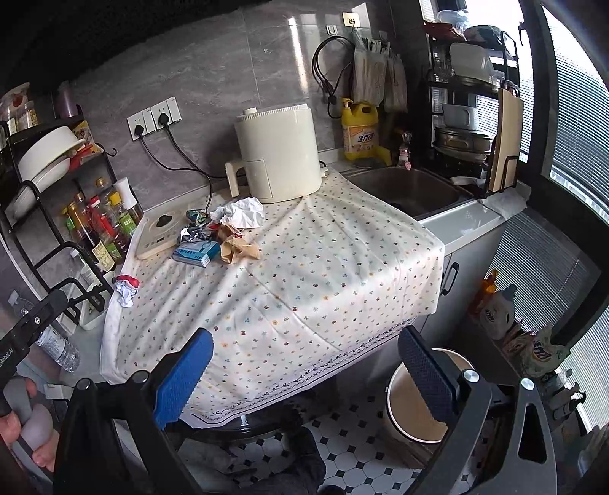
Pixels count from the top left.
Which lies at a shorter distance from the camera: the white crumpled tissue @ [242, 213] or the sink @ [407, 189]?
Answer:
the white crumpled tissue
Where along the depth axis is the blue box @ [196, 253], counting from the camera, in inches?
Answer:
18.7 in
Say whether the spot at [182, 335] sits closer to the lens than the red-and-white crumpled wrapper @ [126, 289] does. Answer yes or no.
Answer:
yes
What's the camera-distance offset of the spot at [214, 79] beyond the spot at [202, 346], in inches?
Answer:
16.8 in
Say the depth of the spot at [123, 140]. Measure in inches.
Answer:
20.2 in
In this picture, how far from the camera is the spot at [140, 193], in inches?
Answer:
25.4 in
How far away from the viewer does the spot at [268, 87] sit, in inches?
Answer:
23.8 in
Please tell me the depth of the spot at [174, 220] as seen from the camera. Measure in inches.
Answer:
24.2 in
